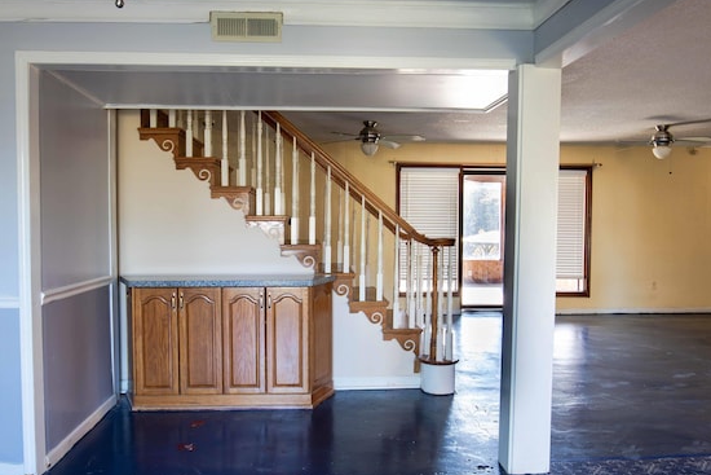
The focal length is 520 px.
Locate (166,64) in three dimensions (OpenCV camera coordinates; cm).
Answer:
(-99, -90, 270)

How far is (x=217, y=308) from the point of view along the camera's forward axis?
3.81 meters

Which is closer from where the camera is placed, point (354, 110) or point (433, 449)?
point (433, 449)

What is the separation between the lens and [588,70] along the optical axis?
3619 mm

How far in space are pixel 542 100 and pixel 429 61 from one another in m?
0.64

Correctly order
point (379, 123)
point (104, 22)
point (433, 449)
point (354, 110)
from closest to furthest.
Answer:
point (104, 22) → point (433, 449) → point (354, 110) → point (379, 123)

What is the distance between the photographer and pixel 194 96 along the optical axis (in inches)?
140

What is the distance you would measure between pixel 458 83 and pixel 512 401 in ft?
6.44

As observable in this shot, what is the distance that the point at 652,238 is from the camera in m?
8.29

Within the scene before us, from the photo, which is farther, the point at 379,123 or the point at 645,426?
the point at 379,123

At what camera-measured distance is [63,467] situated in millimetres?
2877

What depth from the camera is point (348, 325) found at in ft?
14.4

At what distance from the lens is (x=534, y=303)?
2837 millimetres

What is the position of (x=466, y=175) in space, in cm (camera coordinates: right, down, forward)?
(169, -95, 802)

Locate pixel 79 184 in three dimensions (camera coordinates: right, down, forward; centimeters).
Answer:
(-180, -35, 336)

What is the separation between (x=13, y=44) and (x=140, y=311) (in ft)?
6.24

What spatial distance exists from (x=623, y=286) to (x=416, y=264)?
535 centimetres

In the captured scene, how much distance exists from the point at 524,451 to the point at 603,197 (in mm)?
6296

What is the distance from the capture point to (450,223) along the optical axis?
7896 mm

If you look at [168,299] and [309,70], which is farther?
[168,299]

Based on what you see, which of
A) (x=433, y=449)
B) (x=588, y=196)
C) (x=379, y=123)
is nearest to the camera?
(x=433, y=449)

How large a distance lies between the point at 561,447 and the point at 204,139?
3.39 metres

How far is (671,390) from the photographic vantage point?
15.0 feet
